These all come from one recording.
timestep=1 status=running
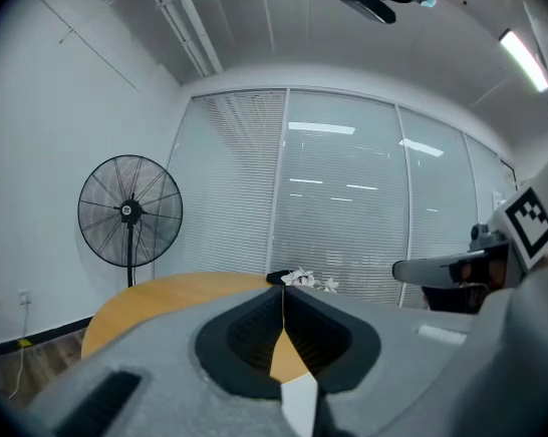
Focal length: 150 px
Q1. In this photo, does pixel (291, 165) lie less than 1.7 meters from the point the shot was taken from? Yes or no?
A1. Yes

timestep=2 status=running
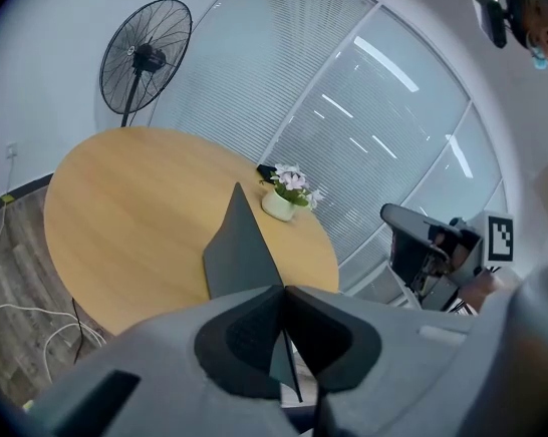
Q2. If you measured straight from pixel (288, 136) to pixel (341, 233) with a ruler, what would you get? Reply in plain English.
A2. About 0.869 meters apart.

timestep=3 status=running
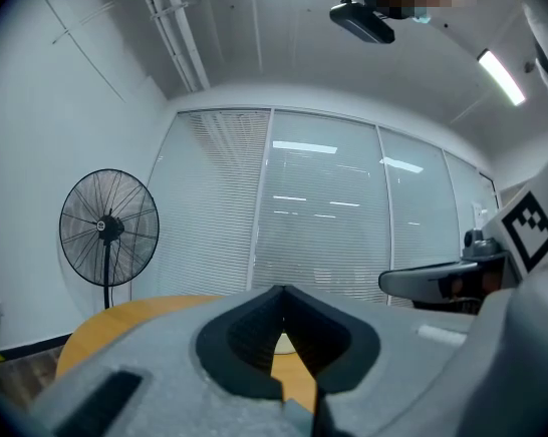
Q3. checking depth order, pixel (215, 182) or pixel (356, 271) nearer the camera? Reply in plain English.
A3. Pixel (356, 271) is the nearer one.

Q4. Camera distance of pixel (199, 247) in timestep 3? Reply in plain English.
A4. Roughly 1.084 meters from the viewpoint.

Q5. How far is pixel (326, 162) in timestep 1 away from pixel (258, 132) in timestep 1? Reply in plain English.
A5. They're about 0.637 meters apart.

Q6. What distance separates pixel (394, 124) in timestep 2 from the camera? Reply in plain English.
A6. 0.770 meters from the camera.

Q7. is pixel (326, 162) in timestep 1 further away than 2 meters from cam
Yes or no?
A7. No

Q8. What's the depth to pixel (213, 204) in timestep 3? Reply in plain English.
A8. Maybe 1.147 meters.

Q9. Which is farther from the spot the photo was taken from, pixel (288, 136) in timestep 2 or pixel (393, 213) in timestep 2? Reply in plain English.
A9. Pixel (288, 136) in timestep 2 is more distant.

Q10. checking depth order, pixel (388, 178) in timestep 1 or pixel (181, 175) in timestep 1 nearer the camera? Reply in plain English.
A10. That's pixel (388, 178) in timestep 1.

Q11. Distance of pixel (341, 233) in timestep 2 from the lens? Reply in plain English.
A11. Somewhere near 1.202 meters.

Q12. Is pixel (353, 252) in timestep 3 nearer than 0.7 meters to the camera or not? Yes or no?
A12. No

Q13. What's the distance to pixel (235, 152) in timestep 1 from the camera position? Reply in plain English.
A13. It's about 1.203 meters away.

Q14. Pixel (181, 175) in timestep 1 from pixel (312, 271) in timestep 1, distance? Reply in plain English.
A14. Somewhere around 1.386 meters.

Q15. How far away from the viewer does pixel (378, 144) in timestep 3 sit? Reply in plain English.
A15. The depth is 1.238 meters.

